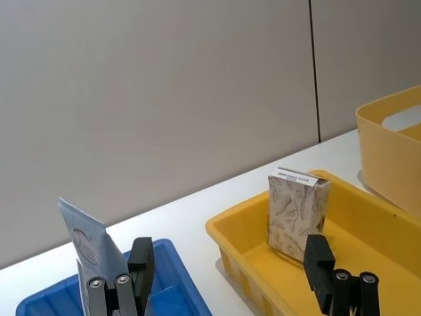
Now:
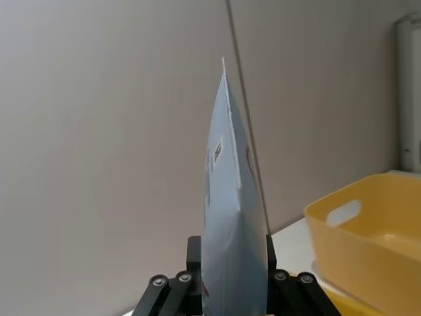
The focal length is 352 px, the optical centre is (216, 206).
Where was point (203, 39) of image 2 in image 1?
out of view
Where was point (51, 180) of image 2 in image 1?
[95, 65]
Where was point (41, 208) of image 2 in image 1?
[87, 94]
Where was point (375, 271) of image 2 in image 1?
[420, 178]
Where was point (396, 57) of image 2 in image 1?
out of view
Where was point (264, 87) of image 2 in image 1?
out of view
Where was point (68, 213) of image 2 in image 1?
[113, 100]
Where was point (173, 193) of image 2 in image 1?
[218, 88]
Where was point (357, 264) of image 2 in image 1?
[403, 170]
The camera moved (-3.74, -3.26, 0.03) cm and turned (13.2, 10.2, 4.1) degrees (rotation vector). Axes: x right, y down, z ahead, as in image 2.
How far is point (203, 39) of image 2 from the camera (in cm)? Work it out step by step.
Same point in image 1: out of view, so can't triangulate
Depth by eye ~ 55.6 cm
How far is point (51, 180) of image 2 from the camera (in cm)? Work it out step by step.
Same point in image 1: (95, 65)
Lens distortion: small
With the camera's turn undone = (95, 65) rotated by (-13.2, -10.2, -4.1) degrees = (22, 156)
Parallax in x = 22 - 51 = -29 px
Pixels from centre = 22 - 216 = -194 px
Depth = (focal length * move right - pixels from centre * move ahead) / parallax = (352 * (-3.74) - (-194) * 0.03) / (-29) = (-1316.48 - (-5.82)) / (-29) = -1310.66 / (-29) = 45.2 cm
